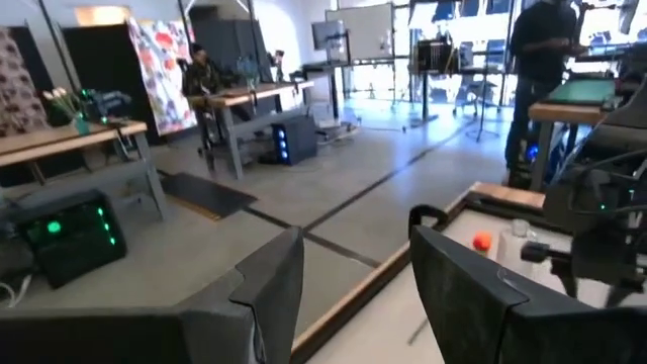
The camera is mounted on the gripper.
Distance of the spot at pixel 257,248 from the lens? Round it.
231 centimeters
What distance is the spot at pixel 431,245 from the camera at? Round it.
9 centimeters
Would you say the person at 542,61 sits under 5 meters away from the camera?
yes
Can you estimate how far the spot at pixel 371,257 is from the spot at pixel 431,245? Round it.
209 centimeters
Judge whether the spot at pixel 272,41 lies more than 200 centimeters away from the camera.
yes
